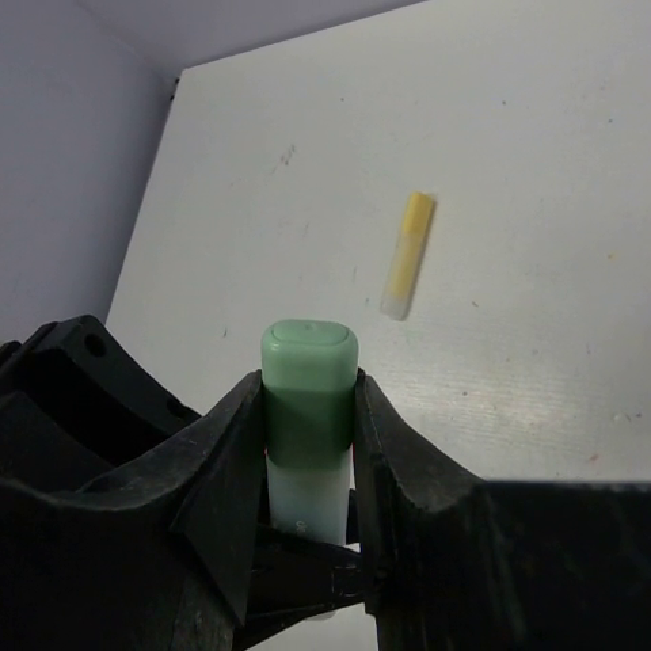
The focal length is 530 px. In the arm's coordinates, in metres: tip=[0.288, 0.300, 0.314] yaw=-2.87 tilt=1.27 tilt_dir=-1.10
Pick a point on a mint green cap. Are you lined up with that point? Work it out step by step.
Mint green cap: at (309, 356)
Where the gripper would land if lowered straight down: (545, 463)
Offset right in the image: about 0.014 m, ignoring height (the point only appears left of the landing spot because of the viewpoint)
Offset up in the image: about 0.002 m
Image right, in the arm's axes = (cos(yaw), sin(yaw)) = (cos(-2.87), sin(-2.87)) = (-0.963, -0.268)
Image up, in the arm's axes = (-sin(yaw), cos(yaw)) = (0.268, -0.963)
Move = offset right * image right + offset up * image up = 0.014 * (-0.963, -0.268) + 0.002 * (0.268, -0.963) = (-0.013, -0.006) m
Target = tip + move = (0.288, 0.300) + (-0.013, -0.006) = (0.275, 0.294) m
Distance to move = sqrt((-0.013)^2 + (-0.006)^2) = 0.014 m
Lined up (within 0.02 m)? 0.014 < 0.02, so yes
